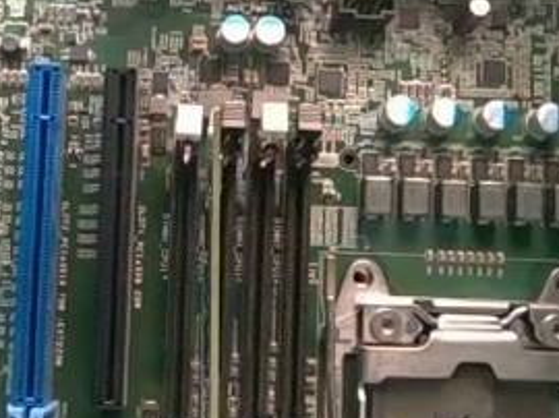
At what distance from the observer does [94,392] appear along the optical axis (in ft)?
0.699

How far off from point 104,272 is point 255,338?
0.044 m

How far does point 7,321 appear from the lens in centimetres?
21.3

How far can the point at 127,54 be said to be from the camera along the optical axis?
225mm

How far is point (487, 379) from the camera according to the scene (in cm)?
22.7

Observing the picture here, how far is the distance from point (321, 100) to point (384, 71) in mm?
20

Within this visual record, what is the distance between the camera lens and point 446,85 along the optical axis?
23.8 centimetres

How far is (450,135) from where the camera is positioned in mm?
236

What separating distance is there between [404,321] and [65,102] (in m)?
0.110

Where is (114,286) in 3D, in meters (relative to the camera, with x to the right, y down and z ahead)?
(-0.044, 0.021, 0.213)

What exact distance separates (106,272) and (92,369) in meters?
0.027

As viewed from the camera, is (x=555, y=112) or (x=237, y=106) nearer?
(x=237, y=106)

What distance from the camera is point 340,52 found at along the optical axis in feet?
0.768

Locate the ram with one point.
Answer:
(218, 317)

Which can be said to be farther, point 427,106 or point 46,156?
point 427,106

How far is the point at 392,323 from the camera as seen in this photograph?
222 mm

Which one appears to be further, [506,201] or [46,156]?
[506,201]

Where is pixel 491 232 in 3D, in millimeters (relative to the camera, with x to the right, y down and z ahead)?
(58, 7, 235)
